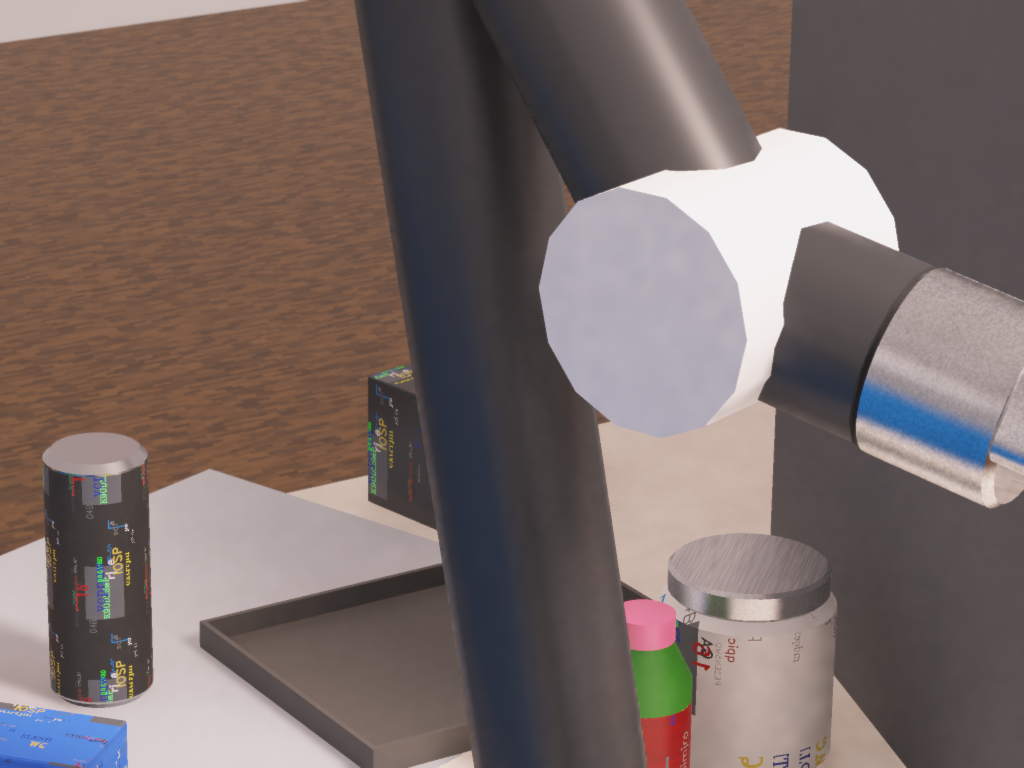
Depth estimate for the spot at pixel (x=508, y=638), please. Measure in m.

roughly 1.32 meters

Now determine: the jar at pixel (x=755, y=649) or the spot at pixel (x=609, y=46), which is farther from the camera?

the jar at pixel (x=755, y=649)

Where along the depth axis is the can at pixel (x=98, y=569), counting from the camera, in m?

roughly 1.75 meters

I want to know how far the spot at pixel (x=645, y=636) is from the camera. Measure in m.

roughly 1.62 meters

Estimate how far from the lens the spot at pixel (x=914, y=690) is. Measure in m.

roughly 1.71 meters

Depth to the spot at pixel (x=1001, y=672), please. Measure in m.

roughly 1.59 meters

What's the camera depth reading for the spot at pixel (x=541, y=604), in m?

roughly 1.31 meters

